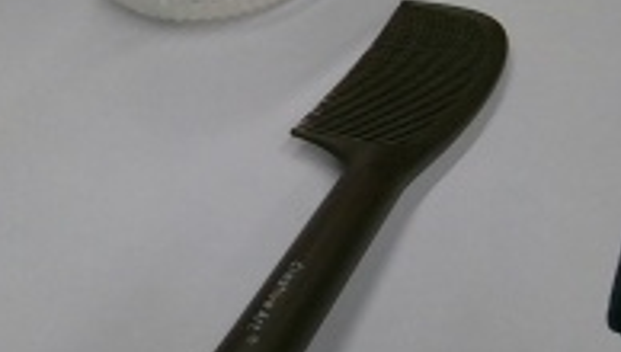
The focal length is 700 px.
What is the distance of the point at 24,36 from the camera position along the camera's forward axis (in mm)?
293

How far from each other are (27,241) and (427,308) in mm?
121

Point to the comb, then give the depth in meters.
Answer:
(363,193), 0.207 meters

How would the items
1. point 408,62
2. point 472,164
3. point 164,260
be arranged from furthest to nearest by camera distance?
1. point 408,62
2. point 472,164
3. point 164,260

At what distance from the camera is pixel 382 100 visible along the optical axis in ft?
0.816

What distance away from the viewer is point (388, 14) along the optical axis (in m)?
0.305

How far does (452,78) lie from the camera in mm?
261

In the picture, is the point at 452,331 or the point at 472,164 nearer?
the point at 452,331

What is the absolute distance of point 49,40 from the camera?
0.290 metres

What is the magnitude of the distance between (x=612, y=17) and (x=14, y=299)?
10.12 inches

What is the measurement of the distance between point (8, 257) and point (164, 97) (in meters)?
0.089

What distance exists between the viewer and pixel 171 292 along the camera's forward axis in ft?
0.636

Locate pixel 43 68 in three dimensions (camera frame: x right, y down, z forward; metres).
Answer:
(-0.110, -0.044, 0.273)

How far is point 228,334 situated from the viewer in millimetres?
171

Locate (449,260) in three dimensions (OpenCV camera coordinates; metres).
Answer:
(0.039, 0.024, 0.206)

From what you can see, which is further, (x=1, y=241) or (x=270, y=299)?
(x=1, y=241)

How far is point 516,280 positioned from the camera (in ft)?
0.660

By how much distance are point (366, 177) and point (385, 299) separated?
0.125 ft
